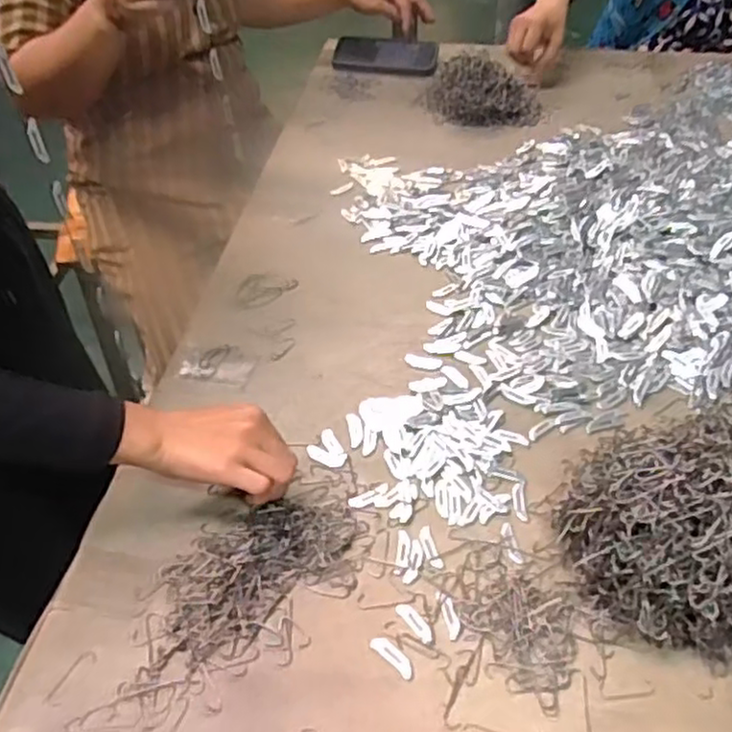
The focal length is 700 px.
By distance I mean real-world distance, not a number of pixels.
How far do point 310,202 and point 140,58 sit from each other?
0.31m

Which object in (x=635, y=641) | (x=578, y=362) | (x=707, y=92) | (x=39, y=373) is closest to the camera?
(x=635, y=641)

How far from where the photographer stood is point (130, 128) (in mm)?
1026

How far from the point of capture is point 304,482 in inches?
23.55

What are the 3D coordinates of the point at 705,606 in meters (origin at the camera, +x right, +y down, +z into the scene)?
(0.215, 0.153, 0.445)

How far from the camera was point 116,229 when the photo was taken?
1043 mm

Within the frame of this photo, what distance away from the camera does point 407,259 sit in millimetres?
816

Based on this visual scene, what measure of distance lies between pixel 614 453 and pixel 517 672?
0.17 m

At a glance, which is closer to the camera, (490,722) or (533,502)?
(490,722)

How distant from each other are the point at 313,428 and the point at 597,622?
284 millimetres

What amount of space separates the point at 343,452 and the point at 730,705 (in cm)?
33.9

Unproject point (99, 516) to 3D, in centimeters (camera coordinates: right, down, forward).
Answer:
(-22.4, 12.6, 59.1)

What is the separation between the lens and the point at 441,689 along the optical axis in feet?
1.57

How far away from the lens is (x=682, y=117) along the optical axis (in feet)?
3.38

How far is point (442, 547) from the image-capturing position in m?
0.55

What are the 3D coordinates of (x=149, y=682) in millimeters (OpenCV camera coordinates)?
(-150, 219, 487)

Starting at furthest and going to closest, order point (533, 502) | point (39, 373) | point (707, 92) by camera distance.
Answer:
point (707, 92)
point (39, 373)
point (533, 502)

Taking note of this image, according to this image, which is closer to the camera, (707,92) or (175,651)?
(175,651)

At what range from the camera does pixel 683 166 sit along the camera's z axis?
82.2cm

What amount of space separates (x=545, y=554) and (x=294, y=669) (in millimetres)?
207

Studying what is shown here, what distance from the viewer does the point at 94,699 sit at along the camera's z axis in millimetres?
479

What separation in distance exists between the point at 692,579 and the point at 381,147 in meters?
0.74
